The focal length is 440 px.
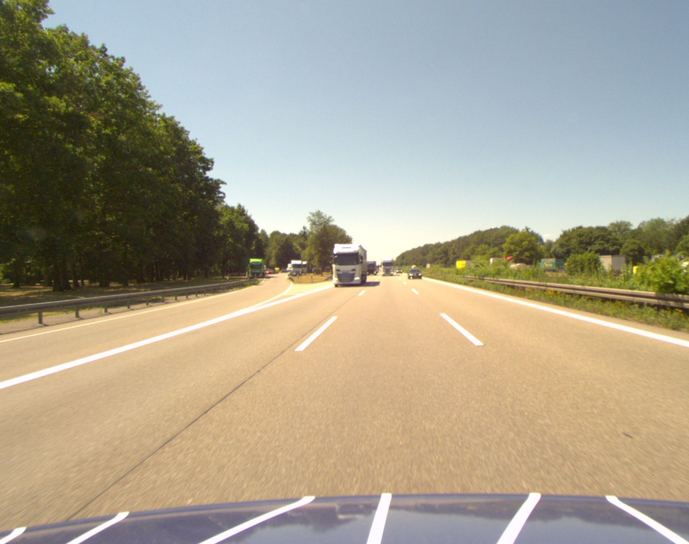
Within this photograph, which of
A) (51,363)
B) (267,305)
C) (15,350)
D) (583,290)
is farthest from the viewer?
(267,305)

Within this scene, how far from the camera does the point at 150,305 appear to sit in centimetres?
2557

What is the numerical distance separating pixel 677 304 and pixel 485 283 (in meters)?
19.4

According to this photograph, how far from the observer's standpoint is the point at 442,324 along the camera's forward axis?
468 inches

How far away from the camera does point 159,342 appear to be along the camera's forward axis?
37.8 ft

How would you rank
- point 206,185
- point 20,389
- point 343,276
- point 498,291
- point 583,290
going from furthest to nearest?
1. point 206,185
2. point 343,276
3. point 498,291
4. point 583,290
5. point 20,389

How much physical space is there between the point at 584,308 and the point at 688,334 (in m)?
4.83

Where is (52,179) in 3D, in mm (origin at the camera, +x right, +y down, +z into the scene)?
(-17023, -5452, 27989)

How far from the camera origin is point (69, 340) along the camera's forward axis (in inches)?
496

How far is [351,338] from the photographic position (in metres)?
10.5

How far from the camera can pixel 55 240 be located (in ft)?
99.4

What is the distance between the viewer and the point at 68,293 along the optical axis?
37126 millimetres

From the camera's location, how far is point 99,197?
35.1 metres

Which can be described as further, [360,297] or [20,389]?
[360,297]

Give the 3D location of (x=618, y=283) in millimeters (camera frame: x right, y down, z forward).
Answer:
(9752, 400, 14559)

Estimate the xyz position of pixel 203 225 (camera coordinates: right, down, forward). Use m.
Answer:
(-17.69, -6.02, 58.95)

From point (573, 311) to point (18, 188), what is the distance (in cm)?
3040

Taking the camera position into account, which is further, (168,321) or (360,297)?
(360,297)

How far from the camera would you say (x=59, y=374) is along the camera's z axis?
8.38 meters

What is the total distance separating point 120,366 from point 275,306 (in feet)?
40.3

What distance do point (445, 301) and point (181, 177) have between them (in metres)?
44.1

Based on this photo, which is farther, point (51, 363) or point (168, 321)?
point (168, 321)

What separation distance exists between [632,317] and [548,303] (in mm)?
5860
